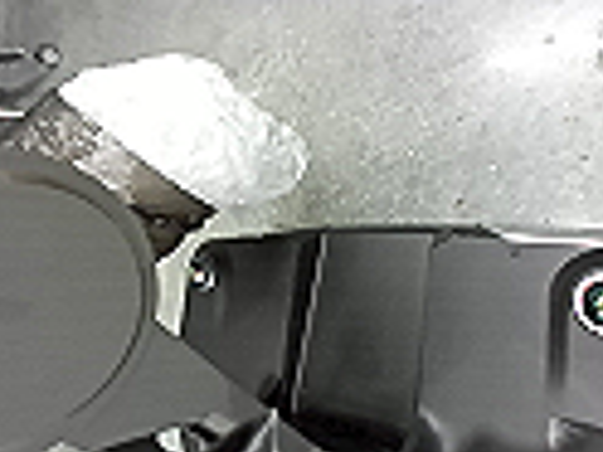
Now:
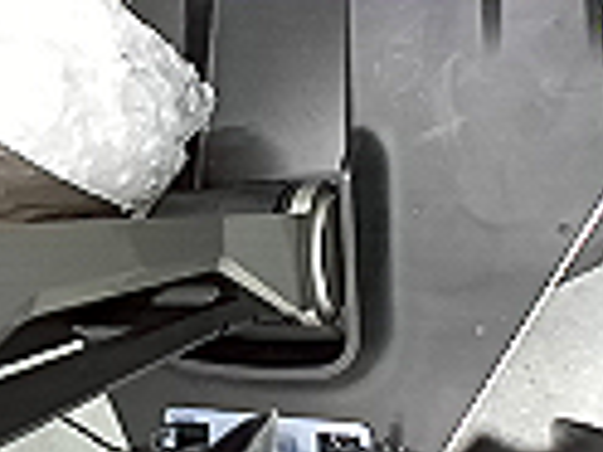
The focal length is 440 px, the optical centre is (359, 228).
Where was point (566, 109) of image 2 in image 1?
out of view
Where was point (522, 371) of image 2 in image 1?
out of view
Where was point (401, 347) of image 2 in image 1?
out of view
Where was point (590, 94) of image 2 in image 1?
out of view
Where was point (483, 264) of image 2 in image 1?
out of view
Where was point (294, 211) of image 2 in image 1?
out of view
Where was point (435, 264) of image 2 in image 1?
out of view
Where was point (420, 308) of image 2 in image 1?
out of view
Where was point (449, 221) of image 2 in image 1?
out of view
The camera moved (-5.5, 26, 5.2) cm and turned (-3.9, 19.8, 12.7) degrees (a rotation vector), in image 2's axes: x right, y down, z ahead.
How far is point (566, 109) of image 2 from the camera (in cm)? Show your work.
In image 1: out of view, so can't triangulate
Depth by eye ≈ 35.9 cm
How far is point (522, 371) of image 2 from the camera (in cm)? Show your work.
In image 1: out of view, so can't triangulate
Depth by eye ≈ 65.4 cm
